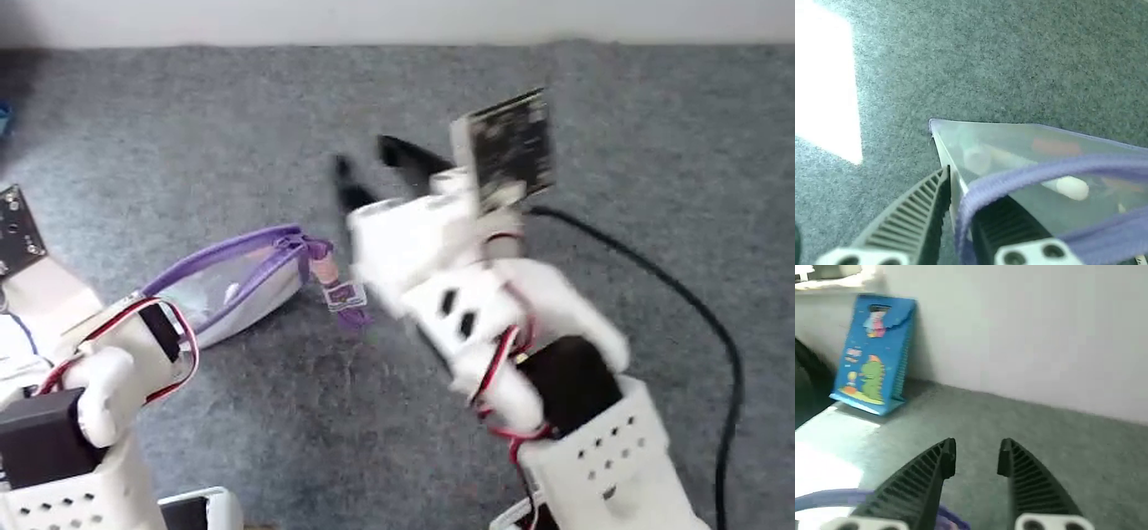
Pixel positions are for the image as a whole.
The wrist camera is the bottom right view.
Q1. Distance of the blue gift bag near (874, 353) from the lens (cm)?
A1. About 58.8 cm

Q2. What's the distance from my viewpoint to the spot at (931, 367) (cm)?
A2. About 65.8 cm

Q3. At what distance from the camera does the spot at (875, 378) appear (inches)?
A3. About 22.9 in

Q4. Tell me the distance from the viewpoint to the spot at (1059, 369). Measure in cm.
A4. About 47.1 cm

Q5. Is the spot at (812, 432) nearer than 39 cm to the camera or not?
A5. No

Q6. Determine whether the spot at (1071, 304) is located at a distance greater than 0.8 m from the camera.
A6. No

